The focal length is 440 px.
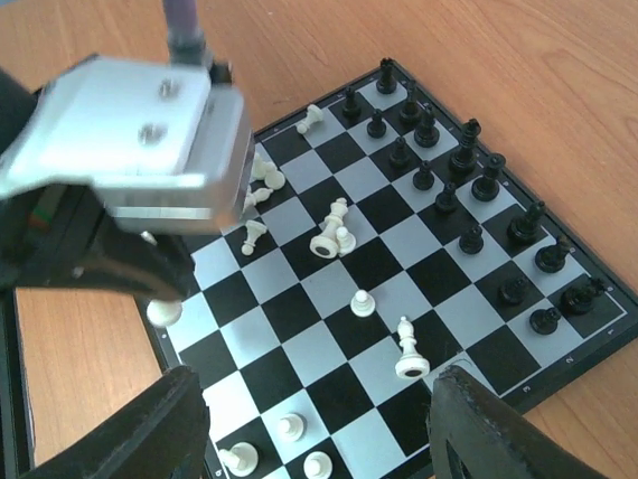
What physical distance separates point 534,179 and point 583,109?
0.274 ft

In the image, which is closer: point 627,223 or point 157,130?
point 157,130

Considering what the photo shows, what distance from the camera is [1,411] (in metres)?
0.32

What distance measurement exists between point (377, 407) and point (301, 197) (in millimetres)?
158

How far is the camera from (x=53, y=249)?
14.0 cm

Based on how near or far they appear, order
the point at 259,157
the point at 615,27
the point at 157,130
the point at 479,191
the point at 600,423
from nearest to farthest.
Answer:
the point at 157,130 < the point at 600,423 < the point at 479,191 < the point at 259,157 < the point at 615,27

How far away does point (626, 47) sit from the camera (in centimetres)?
38.1

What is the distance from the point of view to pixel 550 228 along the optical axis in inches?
11.75

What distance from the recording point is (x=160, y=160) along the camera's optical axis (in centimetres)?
11.9

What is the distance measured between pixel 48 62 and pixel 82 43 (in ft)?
0.14

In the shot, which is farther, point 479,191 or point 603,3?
point 603,3

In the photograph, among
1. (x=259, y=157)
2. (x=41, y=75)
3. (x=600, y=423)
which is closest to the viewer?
(x=600, y=423)

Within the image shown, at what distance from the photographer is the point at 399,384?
267mm

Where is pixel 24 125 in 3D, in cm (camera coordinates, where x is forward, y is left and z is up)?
(14.4, 9.9, 3.8)

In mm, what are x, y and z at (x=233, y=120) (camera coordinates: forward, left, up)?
(132, 26, 36)

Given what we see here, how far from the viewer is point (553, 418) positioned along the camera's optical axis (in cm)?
26.2

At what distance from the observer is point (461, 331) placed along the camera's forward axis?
0.905 ft

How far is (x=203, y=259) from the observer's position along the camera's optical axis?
32.2 centimetres

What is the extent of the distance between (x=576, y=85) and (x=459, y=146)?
13.1 cm

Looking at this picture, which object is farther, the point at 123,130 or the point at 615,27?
the point at 615,27

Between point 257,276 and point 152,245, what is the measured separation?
0.419 ft

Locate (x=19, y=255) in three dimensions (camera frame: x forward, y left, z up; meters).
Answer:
(0.133, 0.093, -0.005)

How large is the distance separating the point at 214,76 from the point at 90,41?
1.434 feet
